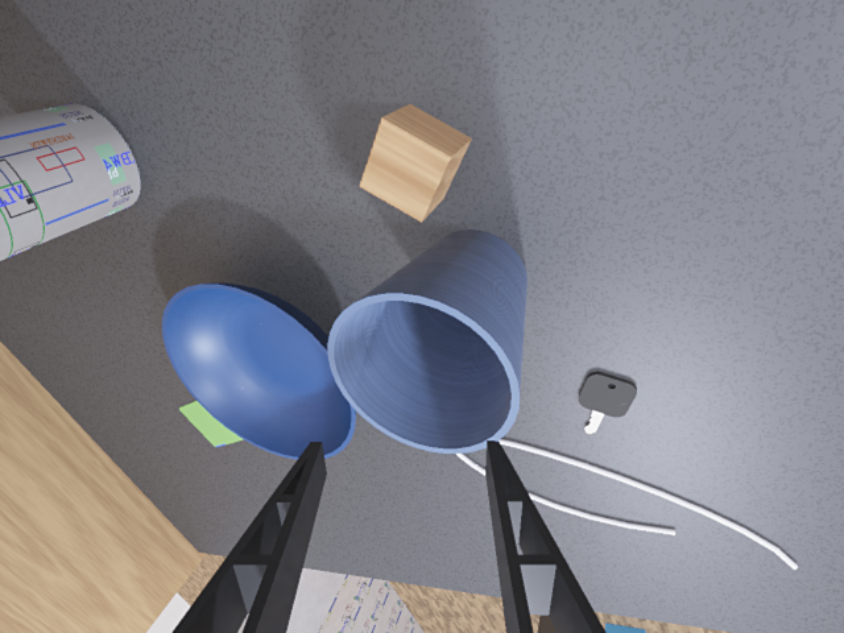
(1) Across and up/down, how far is the point at column 561, row 74 from where the TCP is pointing?
Solution: right 5.9 cm, up 10.9 cm
(2) Between the cube located at column 413, row 161 and the bowl located at column 257, row 368, which lies closer to the gripper fingers?
Solution: the cube
(3) Where is the can located at column 61, row 174 left-right relative to the gripper fingers, and how far?
Solution: left 19.3 cm
(4) Along the line the hand is pointing, how far ahead of the fingertips does the cup located at column 435, row 354 lie?
Solution: 10.2 cm
(5) In this camera frame, is the can located at column 61, row 174 above or below where the gripper is pointing, i.e. should it move up or down?
Solution: up
(6) What two moves in the plane normal to the approach direction would put the TCP in line with the point at column 835, row 238?
Solution: right 16.8 cm, up 5.0 cm
(7) How far ahead along the tool axis is the key located at column 605, row 397 from the TCP?
Solution: 10.8 cm
